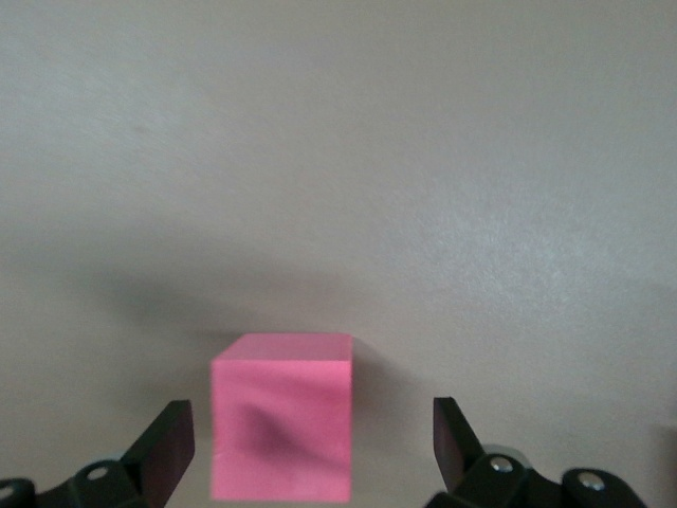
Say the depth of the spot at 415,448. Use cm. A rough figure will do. Depth: 22 cm.
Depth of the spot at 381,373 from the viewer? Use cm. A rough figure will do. Roughly 23 cm.
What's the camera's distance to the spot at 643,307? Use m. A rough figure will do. It's 0.22 m away.
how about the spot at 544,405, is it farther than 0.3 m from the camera nope
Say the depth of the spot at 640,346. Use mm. Around 221 mm.
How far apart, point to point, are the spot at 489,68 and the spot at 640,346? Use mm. My estimate is 174 mm.
